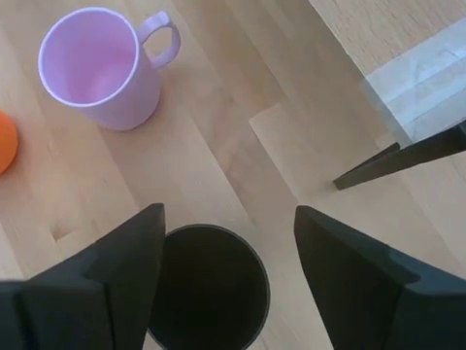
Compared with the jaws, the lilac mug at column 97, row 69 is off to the left.
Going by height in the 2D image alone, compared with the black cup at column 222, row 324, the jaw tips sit higher.
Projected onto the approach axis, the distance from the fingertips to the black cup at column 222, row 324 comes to 5.2 cm.
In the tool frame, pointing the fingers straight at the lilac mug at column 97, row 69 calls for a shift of 11.8 cm left and 4.5 cm up.
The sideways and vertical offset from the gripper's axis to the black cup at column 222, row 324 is 0.2 cm right and 9.7 cm down.
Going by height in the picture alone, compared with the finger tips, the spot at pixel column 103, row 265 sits lower.
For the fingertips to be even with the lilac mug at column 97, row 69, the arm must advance 24.2 cm.
